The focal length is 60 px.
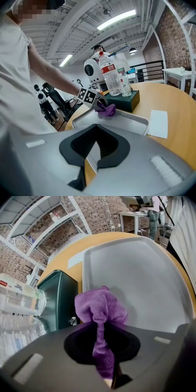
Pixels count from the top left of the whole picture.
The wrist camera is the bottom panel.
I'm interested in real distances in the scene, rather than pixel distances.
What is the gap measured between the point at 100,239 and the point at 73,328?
0.386 metres

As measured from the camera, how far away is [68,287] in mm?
137

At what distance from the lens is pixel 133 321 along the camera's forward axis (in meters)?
0.102

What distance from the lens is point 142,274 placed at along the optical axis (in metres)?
0.121

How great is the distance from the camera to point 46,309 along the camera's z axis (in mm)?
109

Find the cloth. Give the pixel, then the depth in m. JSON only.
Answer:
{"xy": [101, 309], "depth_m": 0.098}

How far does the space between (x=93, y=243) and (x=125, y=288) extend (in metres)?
0.295

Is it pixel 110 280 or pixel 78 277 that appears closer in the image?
pixel 110 280

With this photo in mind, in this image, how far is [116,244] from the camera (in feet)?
0.583

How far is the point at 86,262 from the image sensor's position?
18.0cm

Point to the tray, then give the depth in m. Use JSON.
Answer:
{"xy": [139, 280], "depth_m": 0.120}

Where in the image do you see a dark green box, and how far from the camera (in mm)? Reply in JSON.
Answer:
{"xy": [58, 299], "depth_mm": 106}

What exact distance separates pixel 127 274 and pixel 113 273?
37 mm

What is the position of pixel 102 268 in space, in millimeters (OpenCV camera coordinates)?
(14, -76, 163)

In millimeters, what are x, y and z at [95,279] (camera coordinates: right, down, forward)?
(-8, -40, 159)

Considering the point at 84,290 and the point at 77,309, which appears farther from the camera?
the point at 84,290

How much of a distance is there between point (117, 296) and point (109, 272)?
7.1 cm

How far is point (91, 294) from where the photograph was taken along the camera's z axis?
0.352ft

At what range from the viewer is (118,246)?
0.565 ft

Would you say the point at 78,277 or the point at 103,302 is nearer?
the point at 103,302
